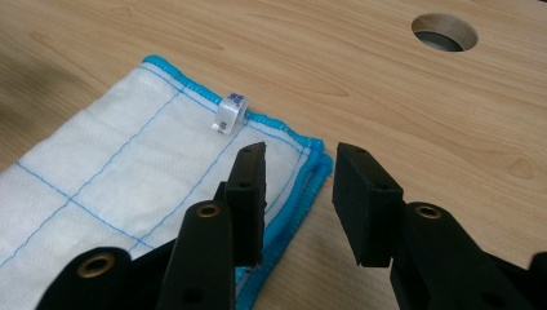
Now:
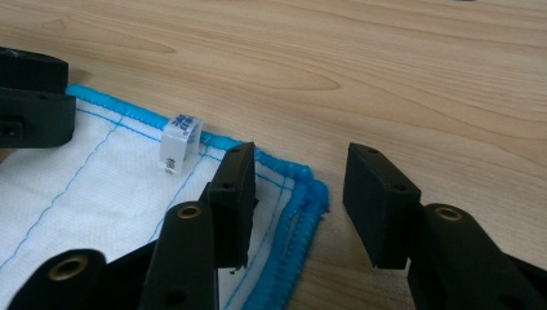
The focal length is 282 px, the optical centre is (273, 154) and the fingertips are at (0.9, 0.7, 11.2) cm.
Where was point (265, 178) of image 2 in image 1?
[290, 144]
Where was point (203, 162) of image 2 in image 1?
[245, 129]
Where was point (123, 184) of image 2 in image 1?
[185, 134]
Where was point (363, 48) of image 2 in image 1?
[367, 71]
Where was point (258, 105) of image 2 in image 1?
[286, 98]
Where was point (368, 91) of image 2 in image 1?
[367, 101]
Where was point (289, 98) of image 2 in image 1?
[310, 97]
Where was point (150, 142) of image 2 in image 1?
[204, 110]
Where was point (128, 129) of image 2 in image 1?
[188, 97]
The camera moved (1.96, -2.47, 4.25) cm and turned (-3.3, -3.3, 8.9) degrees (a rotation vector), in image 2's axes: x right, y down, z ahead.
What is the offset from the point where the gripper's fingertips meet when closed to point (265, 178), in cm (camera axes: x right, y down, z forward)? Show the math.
Match in image 1: (290, 144)
Lens distortion: small
Without the rotation = (290, 144) rotated by (3.3, 3.3, -8.9) degrees = (303, 124)
Shift in y = 124 - 178 = -54 px
Pixels from centre = 124 - 154 = -30 px
Depth = (focal length · move down - pixels from centre · move ahead) / shift = (282 · (-2.47) - (-30) · 4.25) / (-54) = (-696.54 - (-127.5)) / (-54) = -569.04 / (-54) = 10.5 cm
Right of the camera = (x - centre x) · depth / focal length = (265 - 273) · 10.5 / 282 = -0.3 cm
Down from the camera = (y - centre y) · depth / focal length = (178 - 154) · 10.5 / 282 = 0.9 cm
Offset = (right, down, depth) - fingertips = (-0.3, 0.9, 10.5) - (0.9, 0.7, 11.2) = (-1.2, 0.2, -0.7) cm
Between the fingers? yes
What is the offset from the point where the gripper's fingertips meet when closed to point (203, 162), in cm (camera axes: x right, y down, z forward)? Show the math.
Match in image 1: (245, 129)
Lens distortion: small
Without the rotation = (245, 129) rotated by (3.3, 3.3, -8.9) degrees = (256, 116)
Shift in x = 256 - 203 = 53 px
Pixels from centre = 256 - 273 = -17 px
Depth = (focal length · move right - pixels from centre · move ahead) / shift = (282 · 1.96 - (-17) · 4.25) / 53 = (552.72 - (-72.25)) / 53 = 624.97 / 53 = 11.8 cm
Right of the camera = (x - centre x) · depth / focal length = (203 - 273) · 11.8 / 282 = -2.9 cm
Down from the camera = (y - centre y) · depth / focal length = (162 - 154) · 11.8 / 282 = 0.3 cm
Offset = (right, down, depth) - fingertips = (-2.9, 0.3, 11.8) - (0.9, 0.7, 11.2) = (-3.8, -0.4, 0.6) cm
Between the fingers? maybe
